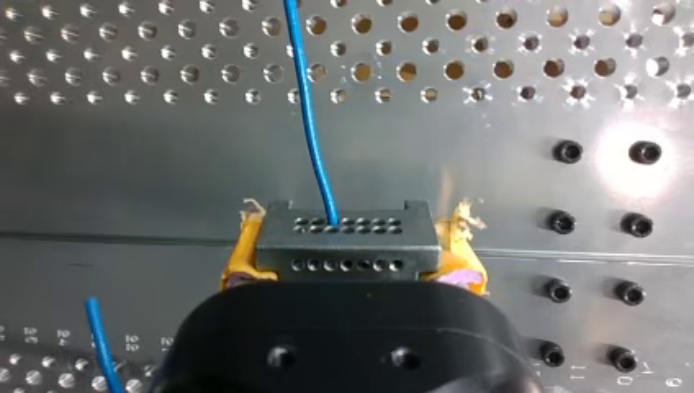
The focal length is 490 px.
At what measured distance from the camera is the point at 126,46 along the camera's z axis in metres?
0.232

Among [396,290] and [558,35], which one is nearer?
[396,290]

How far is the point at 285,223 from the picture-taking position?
0.124 metres

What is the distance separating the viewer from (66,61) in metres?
0.238

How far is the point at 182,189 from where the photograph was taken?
23.9cm

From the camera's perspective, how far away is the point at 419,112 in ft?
0.707

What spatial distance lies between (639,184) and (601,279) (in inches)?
1.71

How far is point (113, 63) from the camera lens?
234 millimetres

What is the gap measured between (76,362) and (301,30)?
0.690ft

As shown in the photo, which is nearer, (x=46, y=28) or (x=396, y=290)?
(x=396, y=290)

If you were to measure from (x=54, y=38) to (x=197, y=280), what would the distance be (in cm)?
13.6

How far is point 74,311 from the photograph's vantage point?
0.852 ft

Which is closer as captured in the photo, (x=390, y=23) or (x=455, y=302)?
(x=455, y=302)

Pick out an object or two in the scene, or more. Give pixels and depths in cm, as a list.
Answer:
- connector (344, 238): 11.7 cm

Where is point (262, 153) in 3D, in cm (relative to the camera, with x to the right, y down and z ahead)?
(-3.9, -2.3, 23.0)

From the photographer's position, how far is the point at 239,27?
0.222 meters

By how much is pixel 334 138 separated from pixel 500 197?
0.256 feet

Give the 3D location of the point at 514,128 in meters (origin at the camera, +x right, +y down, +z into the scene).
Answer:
(0.072, -0.032, 0.210)
